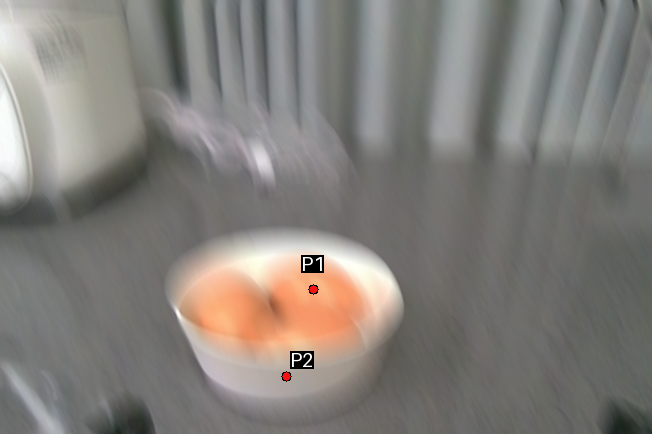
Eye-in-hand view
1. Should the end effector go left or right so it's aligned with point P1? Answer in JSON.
{"value": "left"}
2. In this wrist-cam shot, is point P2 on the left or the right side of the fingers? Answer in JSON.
{"value": "left"}
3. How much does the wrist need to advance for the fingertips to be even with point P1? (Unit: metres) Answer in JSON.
{"value_m": 0.198}
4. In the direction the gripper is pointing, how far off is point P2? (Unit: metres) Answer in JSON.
{"value_m": 0.126}
